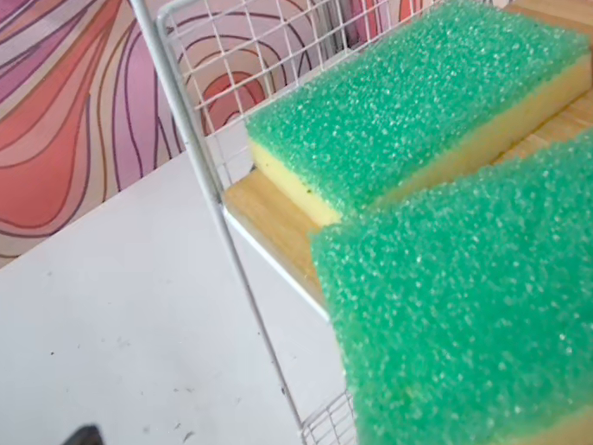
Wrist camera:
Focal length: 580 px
real distance the spot at pixel (214, 316) to the crooked green sponge located at (576, 291) (centimeters) ... 41.5
the crooked green sponge located at (576, 291) distance from viewpoint (centimeters) ... 13.2
depth of the spot at pixel (214, 316) (centimeters) ... 52.1
